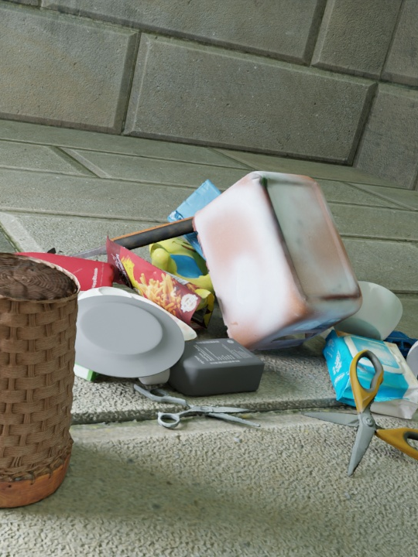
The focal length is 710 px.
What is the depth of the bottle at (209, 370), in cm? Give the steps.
Edges: (169, 370), (263, 363)
Actual size parallel to the image plane ≈ 13.1 cm
Size in the image = √((263 - 169)² + (370 - 363)²) = 94 px
Distance = focal length · actual size / size in the image = 710 · 13.1 / 94 = 98.9 cm
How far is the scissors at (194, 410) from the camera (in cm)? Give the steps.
Edges: (132, 385), (248, 411)
Actual size parallel to the image plane ≈ 15.4 cm
Size in the image = √((248 - 132)² + (411 - 385)²) = 119 px
Distance = focal length · actual size / size in the image = 710 · 15.4 / 119 = 91.9 cm
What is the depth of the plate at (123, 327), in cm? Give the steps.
Edges: (75, 339), (184, 340)
Actual size parallel to the image plane ≈ 14.8 cm
Size in the image = √((184 - 75)² + (340 - 339)²) = 109 px
Distance = focal length · actual size / size in the image = 710 · 14.8 / 109 = 96.4 cm
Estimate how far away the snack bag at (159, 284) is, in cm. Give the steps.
Edges: (104, 250), (212, 310)
Actual size parallel to the image plane ≈ 20.5 cm
Size in the image = √((212 - 104)² + (310 - 250)²) = 124 px
Distance = focal length · actual size / size in the image = 710 · 20.5 / 124 = 117.4 cm
